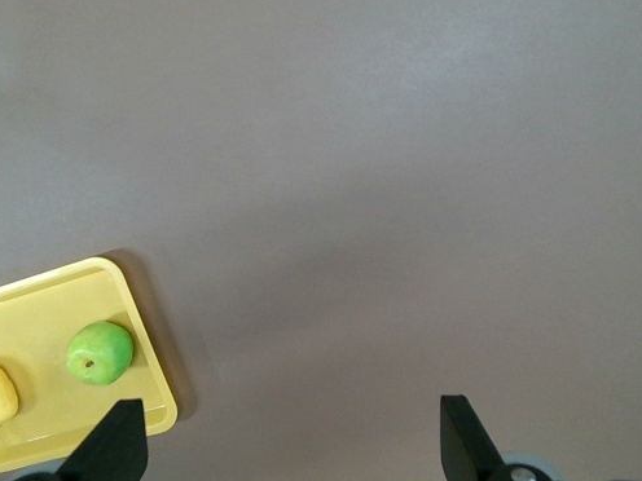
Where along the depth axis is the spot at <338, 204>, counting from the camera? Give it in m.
0.632 m
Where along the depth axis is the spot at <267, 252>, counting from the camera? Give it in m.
0.657 m
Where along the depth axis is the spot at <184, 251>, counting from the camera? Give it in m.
0.670 m
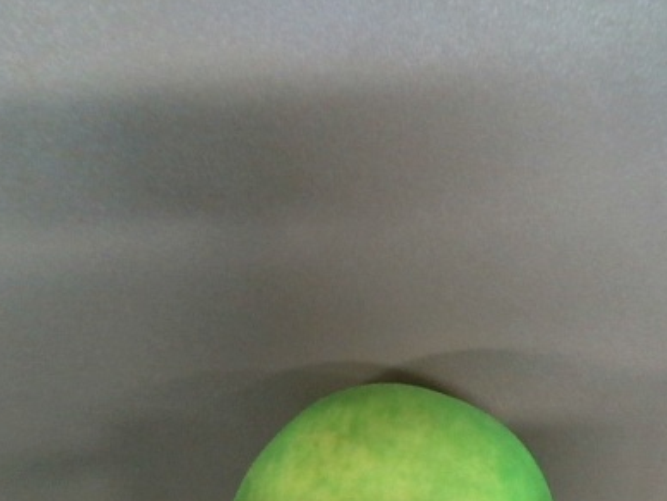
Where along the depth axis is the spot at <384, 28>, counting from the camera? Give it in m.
0.154 m
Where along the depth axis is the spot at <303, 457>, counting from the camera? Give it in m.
0.140 m
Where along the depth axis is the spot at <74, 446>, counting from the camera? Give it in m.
0.200 m
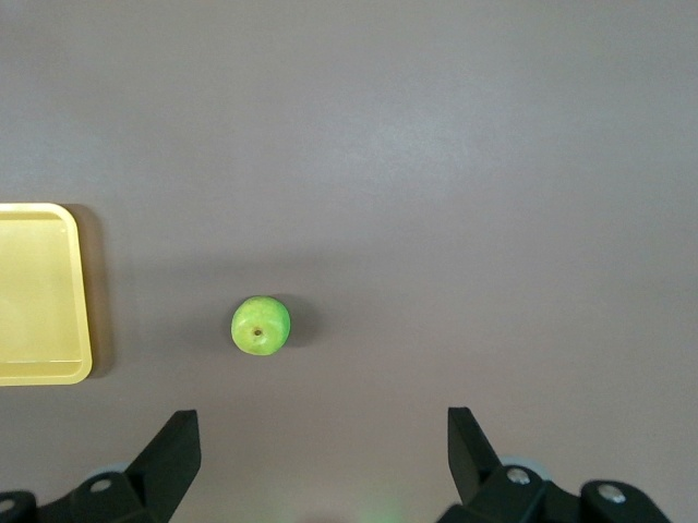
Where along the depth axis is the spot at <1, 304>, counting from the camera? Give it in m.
0.620 m
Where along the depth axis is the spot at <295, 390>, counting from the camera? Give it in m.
0.652 m
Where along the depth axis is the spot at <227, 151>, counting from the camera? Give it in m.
0.592 m
